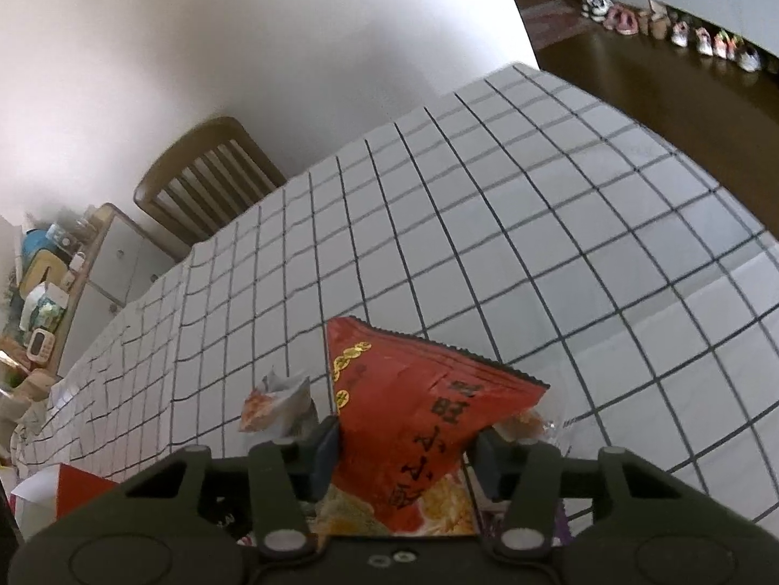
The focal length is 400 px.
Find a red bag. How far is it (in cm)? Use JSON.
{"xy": [414, 411], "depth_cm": 11.4}
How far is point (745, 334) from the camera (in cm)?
16.1
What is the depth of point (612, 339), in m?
0.201
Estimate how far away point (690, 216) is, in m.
0.207
